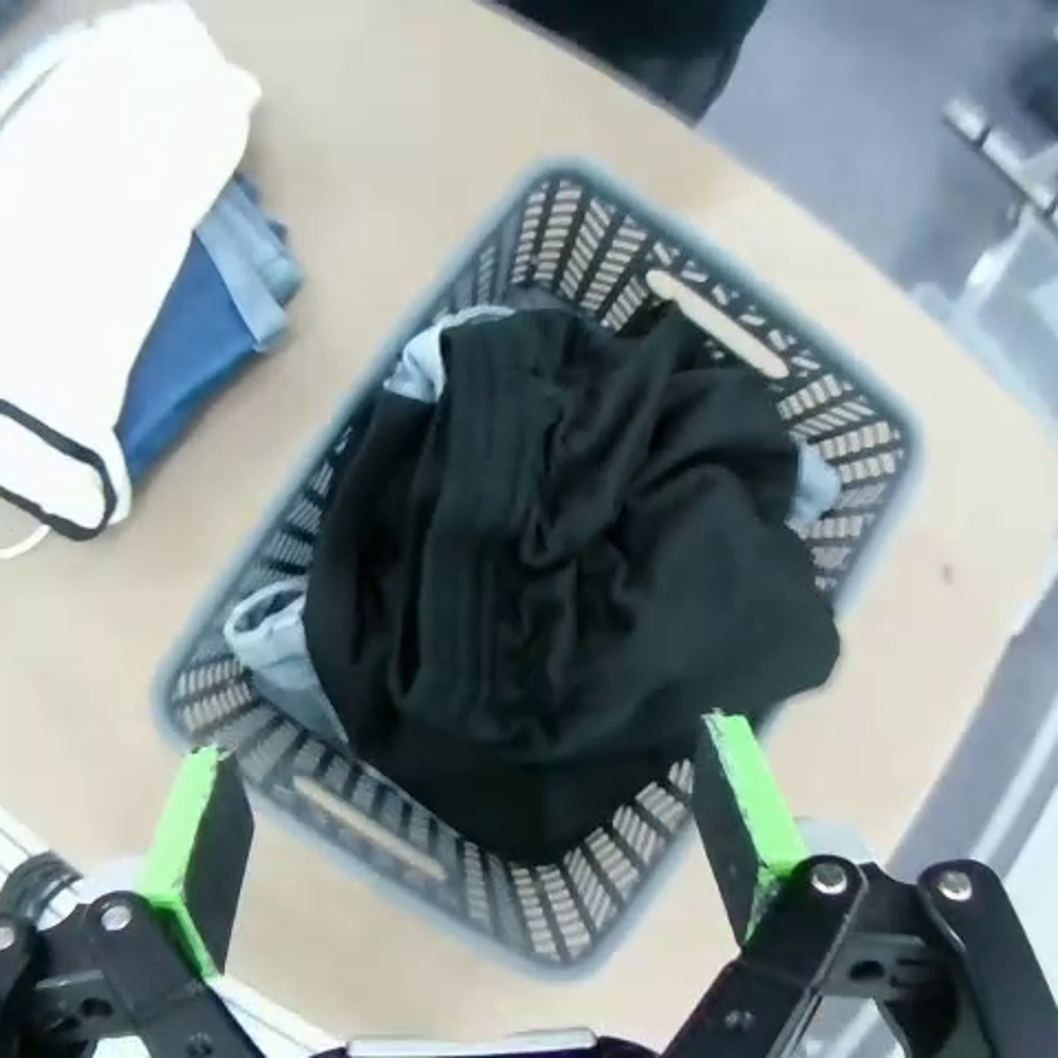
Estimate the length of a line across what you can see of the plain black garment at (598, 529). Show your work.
Physical span ≈ 23.5 cm
Edges: (333, 705), (777, 412)
Span in the image = √((777 − 333)² + (705 − 412)²) = 532 px
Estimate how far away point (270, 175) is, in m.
0.433
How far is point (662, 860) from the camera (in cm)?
31.8
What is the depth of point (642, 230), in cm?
33.7
